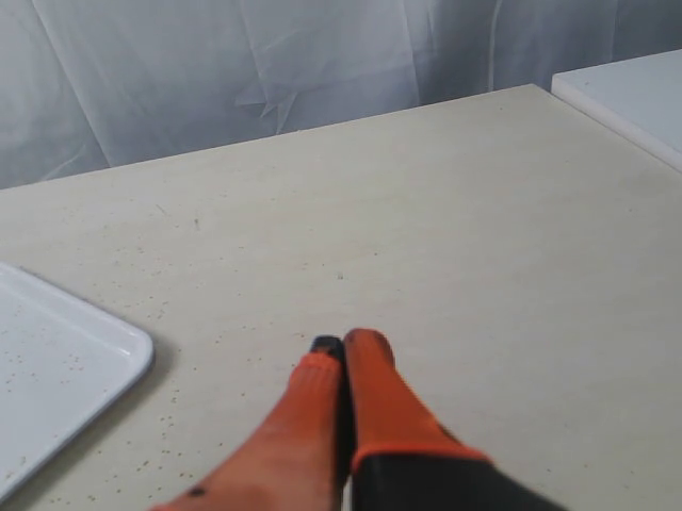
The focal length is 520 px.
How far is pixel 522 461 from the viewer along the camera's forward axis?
205 mm

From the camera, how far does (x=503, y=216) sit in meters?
0.337

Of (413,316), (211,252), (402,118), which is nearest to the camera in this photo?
(413,316)

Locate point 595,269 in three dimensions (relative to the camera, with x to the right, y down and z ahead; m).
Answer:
(0.139, 0.019, 0.288)

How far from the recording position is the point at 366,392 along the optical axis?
8.9 centimetres

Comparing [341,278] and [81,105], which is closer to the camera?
[341,278]

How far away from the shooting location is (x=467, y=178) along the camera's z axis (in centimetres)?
38.1

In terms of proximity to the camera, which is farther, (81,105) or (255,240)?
(81,105)

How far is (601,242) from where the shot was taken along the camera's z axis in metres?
0.305

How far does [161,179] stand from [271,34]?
19.9cm

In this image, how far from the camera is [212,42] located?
0.533m

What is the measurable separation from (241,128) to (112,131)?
0.137 metres

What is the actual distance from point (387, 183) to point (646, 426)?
0.229m

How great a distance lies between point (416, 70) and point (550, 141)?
0.199 m

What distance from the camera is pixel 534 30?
21.68 inches

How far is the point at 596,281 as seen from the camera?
280 millimetres

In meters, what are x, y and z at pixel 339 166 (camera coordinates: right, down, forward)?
(0.000, -0.055, 0.420)

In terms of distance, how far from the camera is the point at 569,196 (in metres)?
0.347

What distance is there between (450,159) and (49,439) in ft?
1.028

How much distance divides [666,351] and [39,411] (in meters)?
0.291

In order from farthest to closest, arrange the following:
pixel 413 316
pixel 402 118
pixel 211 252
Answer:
pixel 402 118 → pixel 211 252 → pixel 413 316

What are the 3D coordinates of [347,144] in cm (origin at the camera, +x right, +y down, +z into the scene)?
(0.7, -7.8, 45.1)
